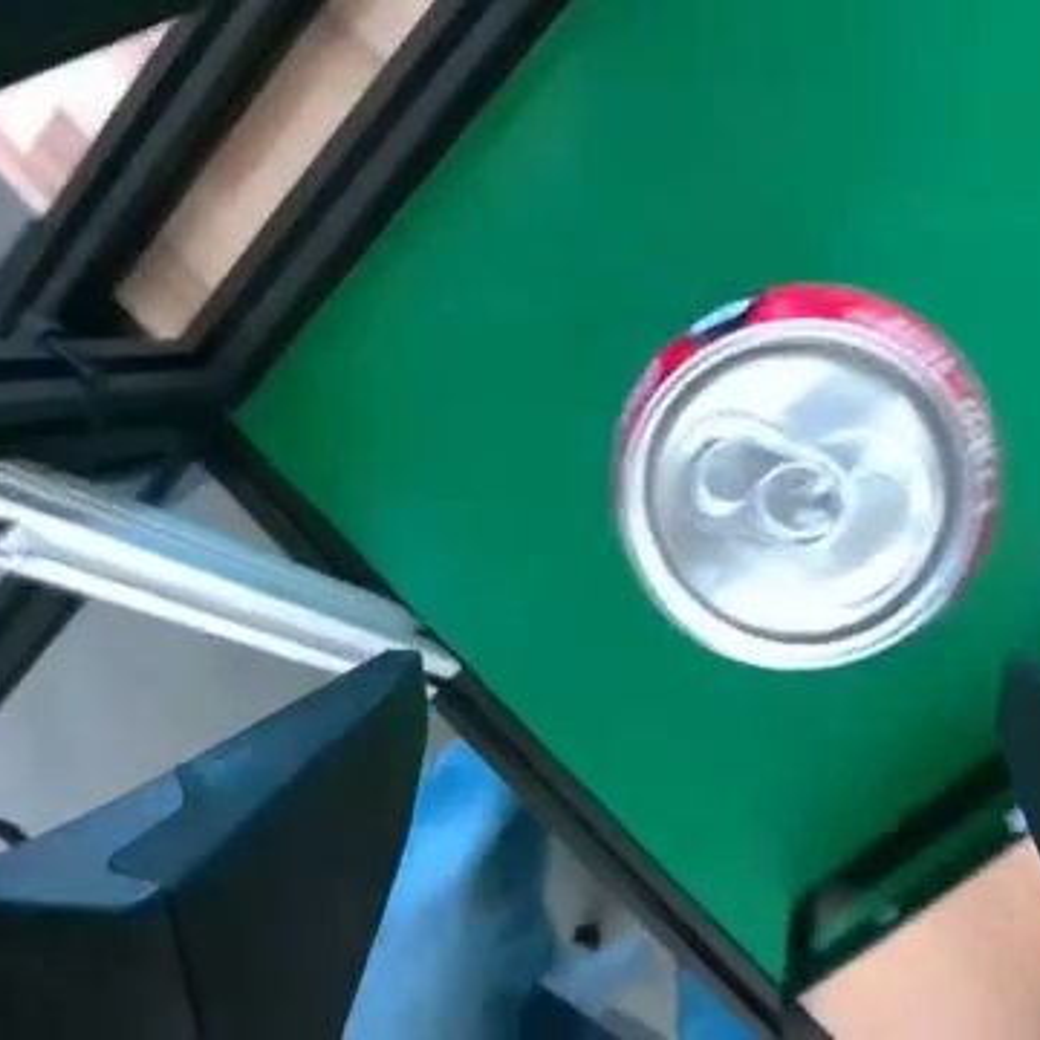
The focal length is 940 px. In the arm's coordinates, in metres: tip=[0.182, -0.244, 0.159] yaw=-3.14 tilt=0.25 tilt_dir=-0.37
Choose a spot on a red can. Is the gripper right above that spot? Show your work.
Red can: at (810, 478)
Going straight down, the gripper lands at: (754, 583)
Gap right in the image: about 0.008 m
Gap up in the image: about 0.017 m
Image right, in the arm's axes = (cos(yaw), sin(yaw)) = (cos(-3.14), sin(-3.14)) = (-1.000, -0.002)
Image up, in the arm's axes = (-sin(yaw), cos(yaw)) = (0.002, -1.000)
Move = gap right * image right + gap up * image up = 0.008 * (-1.000, -0.002) + 0.017 * (0.002, -1.000) = (-0.008, -0.017) m
Goal = tip + move = (0.182, -0.244) + (-0.008, -0.017) = (0.174, -0.261) m
Distance to move = sqrt((-0.008)^2 + (-0.017)^2) = 0.019 m
Lined up (within 0.02 m)? 0.019 < 0.02, so yes
